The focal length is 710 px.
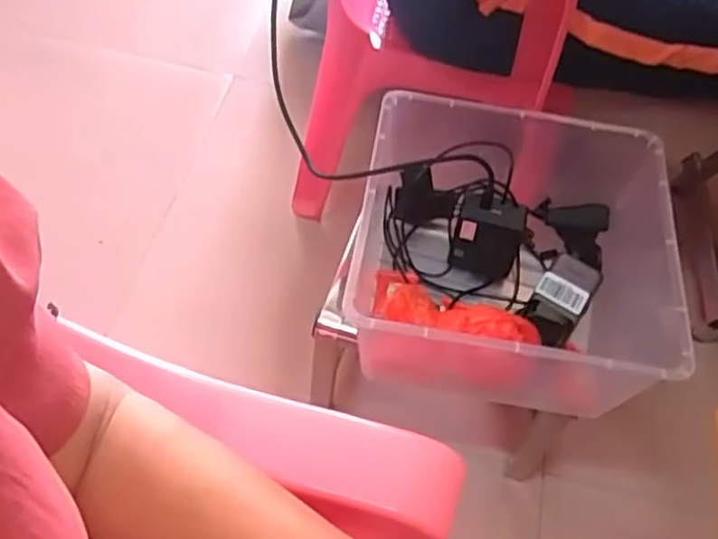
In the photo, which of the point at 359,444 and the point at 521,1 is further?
the point at 521,1

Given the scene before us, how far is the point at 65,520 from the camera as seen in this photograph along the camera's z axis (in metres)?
0.23

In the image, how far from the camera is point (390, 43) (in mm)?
879

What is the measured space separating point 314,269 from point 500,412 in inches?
26.53

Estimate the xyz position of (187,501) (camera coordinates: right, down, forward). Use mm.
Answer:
(-74, 101, 310)

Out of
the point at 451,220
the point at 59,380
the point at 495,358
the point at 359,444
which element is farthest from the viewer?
the point at 451,220

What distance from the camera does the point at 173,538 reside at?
305 millimetres

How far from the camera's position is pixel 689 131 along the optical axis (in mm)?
1186

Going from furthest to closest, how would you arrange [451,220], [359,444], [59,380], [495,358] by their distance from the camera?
[451,220] > [495,358] > [359,444] > [59,380]

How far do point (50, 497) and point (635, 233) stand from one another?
0.71 metres

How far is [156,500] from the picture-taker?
311 mm

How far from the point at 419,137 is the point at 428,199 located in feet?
0.26

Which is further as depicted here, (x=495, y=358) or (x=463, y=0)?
(x=463, y=0)

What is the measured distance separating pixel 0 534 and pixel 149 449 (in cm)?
11.1

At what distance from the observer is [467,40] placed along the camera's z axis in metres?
0.85

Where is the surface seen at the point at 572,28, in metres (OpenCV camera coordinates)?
(0.233, -0.263, 0.778)

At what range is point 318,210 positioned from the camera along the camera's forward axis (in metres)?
1.11

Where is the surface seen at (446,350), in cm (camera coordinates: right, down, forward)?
(7.6, 7.0, 61.8)

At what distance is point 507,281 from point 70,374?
59.4 centimetres

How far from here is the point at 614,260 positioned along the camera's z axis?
83.6cm

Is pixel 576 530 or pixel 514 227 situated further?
pixel 576 530

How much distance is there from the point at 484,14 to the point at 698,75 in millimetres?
255

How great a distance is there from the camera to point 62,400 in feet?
0.98
